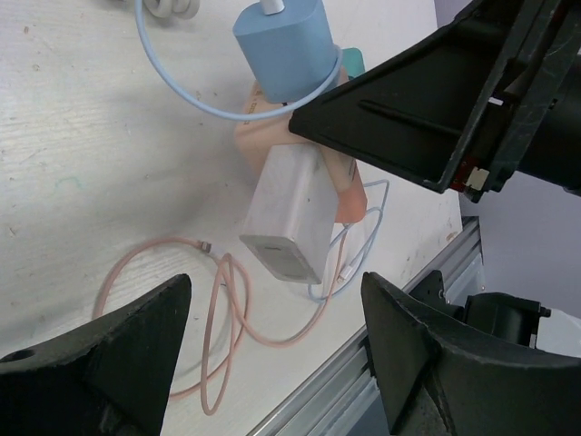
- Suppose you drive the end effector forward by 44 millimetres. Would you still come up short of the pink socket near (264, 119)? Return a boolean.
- True
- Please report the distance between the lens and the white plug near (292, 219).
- 158 millimetres.
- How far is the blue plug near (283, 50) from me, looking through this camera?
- 162 millimetres.
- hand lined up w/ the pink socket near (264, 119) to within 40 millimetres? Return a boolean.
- True
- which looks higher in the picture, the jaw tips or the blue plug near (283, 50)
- The blue plug near (283, 50).
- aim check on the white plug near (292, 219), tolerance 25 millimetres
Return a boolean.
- True
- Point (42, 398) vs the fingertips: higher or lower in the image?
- Lower.
